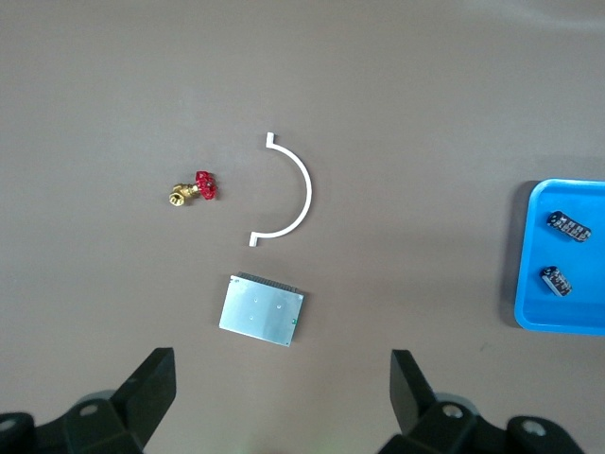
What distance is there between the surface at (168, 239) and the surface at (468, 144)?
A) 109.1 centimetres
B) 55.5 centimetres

B) 55.5 centimetres

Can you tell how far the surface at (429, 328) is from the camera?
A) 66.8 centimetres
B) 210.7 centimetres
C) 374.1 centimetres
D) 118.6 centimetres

A) 66.8 centimetres

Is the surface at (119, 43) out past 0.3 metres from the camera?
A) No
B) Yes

B) Yes

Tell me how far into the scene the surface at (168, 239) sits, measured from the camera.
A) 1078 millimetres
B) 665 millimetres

B) 665 millimetres

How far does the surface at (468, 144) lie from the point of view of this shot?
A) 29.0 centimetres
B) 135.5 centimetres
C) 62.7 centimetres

C) 62.7 centimetres

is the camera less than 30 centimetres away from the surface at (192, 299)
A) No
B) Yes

A) No

